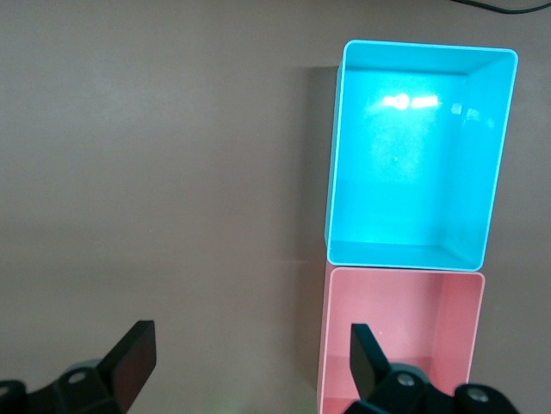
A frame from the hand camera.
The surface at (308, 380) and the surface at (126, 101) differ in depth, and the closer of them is the surface at (126, 101).
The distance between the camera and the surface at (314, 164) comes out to 57.8 centimetres.
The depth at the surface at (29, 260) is 60.7 centimetres.
